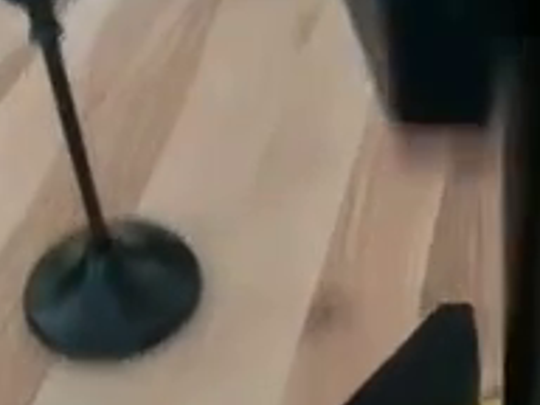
[request] How far would I have to move to get from the spot at pixel (324, 232) to the spot at pixel (1, 68) in a straight line?
[A] 19.8 cm
[B] 10.3 cm
[reply] A
[request] Please report the distance between the lens and the spot at pixel (381, 341).
[A] 35.3 cm
[B] 19.5 cm
[reply] A
[request] distance camera the spot at pixel (423, 271)
[A] 75.2 cm
[B] 18.7 cm
[C] 9.3 cm
[D] 37.5 cm
[reply] D
[request] The spot at pixel (1, 68) and the spot at pixel (158, 262): which is further from the camera?
[A] the spot at pixel (158, 262)
[B] the spot at pixel (1, 68)
[reply] B
